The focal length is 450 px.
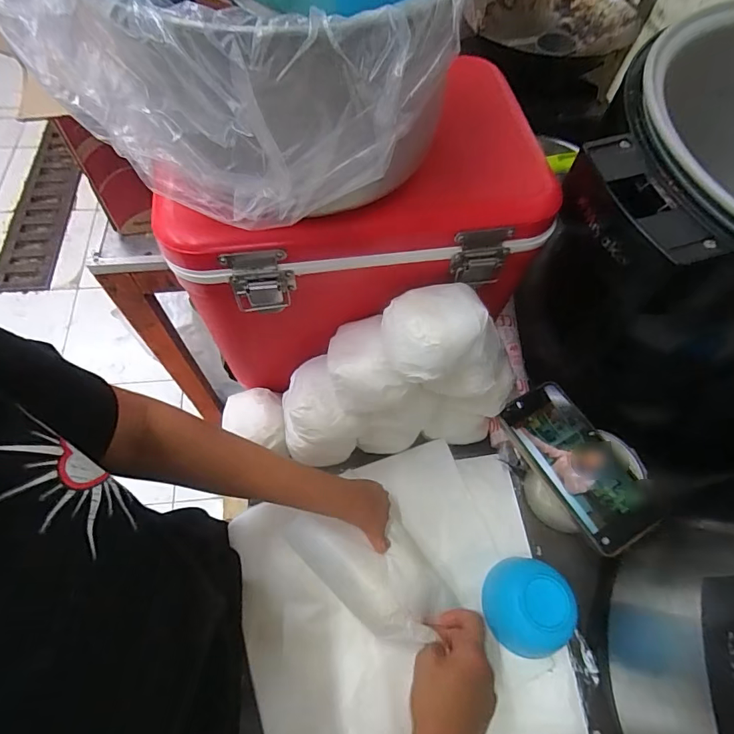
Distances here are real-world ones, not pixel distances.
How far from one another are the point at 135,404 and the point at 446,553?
1.143 feet

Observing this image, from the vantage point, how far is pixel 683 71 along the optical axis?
1.476ft

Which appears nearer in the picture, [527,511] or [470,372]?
[470,372]

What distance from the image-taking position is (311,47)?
193 mm

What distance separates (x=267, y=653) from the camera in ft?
1.424

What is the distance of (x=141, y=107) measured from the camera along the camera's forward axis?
20.2 centimetres

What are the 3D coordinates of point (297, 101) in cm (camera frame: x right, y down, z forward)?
(-3.3, -12.7, 21.4)

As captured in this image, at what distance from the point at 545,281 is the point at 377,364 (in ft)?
0.801

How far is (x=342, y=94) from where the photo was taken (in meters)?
0.207

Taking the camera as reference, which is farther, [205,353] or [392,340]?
[205,353]

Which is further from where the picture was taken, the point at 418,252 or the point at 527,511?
the point at 527,511

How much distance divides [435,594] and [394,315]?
0.893 ft

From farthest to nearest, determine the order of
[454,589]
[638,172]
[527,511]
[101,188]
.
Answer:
1. [101,188]
2. [527,511]
3. [454,589]
4. [638,172]

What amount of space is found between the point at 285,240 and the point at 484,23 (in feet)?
2.281

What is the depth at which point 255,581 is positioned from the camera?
460mm

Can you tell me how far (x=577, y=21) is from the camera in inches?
30.43

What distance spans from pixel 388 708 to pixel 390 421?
263 mm

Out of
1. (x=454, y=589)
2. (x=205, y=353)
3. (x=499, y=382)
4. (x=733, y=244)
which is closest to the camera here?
(x=733, y=244)

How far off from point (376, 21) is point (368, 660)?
0.494 m

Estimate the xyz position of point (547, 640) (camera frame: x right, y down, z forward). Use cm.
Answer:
(17.2, 26.0, 42.7)

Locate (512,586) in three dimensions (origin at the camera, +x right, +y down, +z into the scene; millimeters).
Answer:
(144, 218, 445)

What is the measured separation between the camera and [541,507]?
1.644 feet

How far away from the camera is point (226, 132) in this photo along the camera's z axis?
0.687ft
